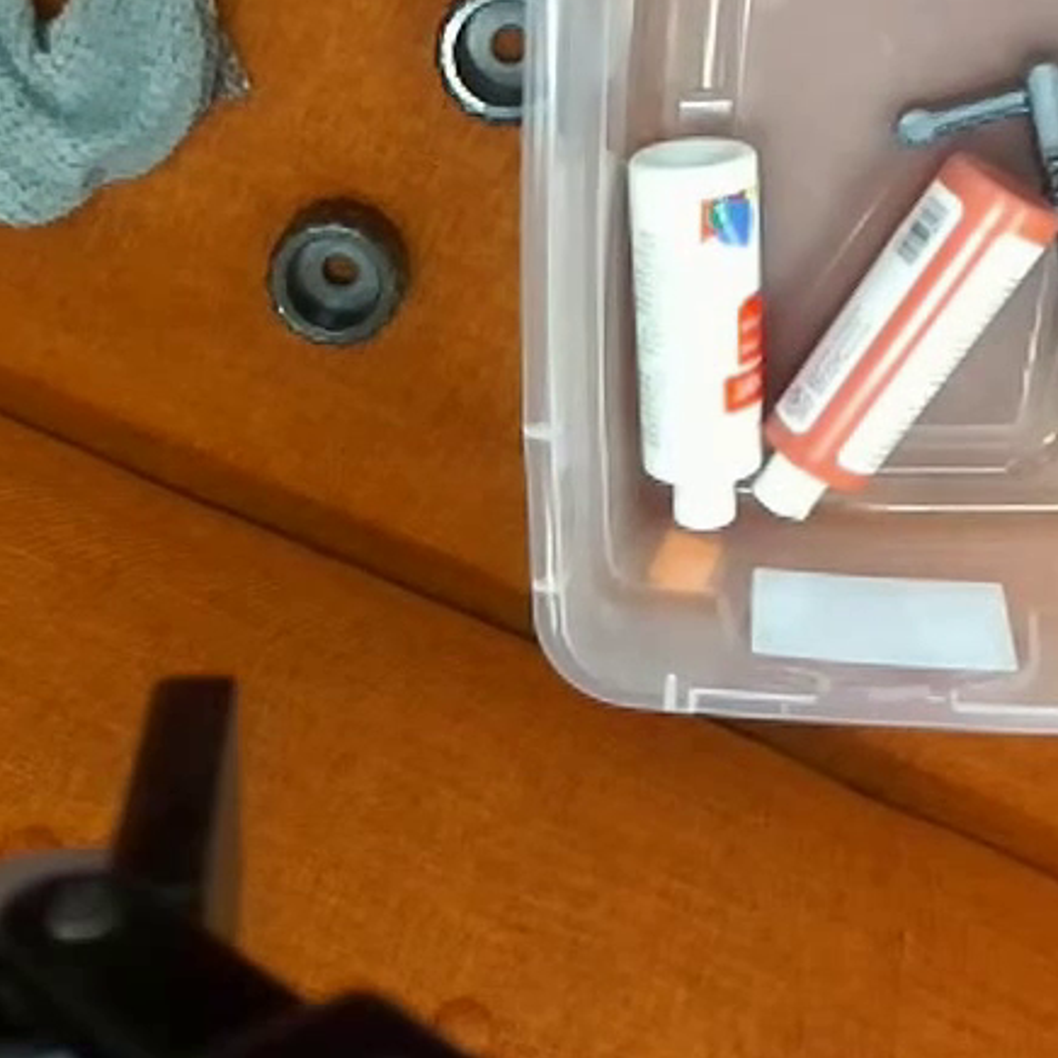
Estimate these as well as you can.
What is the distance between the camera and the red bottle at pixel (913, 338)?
approximately 72.5cm
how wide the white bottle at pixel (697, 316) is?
approximately 5.3cm
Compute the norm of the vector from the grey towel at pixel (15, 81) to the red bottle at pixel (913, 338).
approximately 37.9cm
